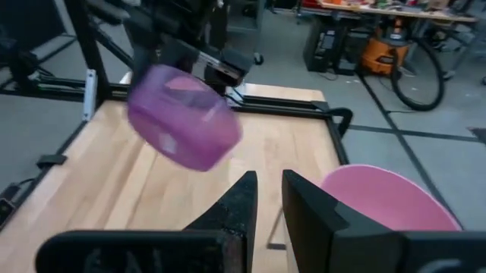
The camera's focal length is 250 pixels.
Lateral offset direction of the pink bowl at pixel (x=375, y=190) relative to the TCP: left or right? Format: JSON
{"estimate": "right"}
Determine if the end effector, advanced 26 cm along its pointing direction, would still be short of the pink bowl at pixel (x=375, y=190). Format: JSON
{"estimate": false}
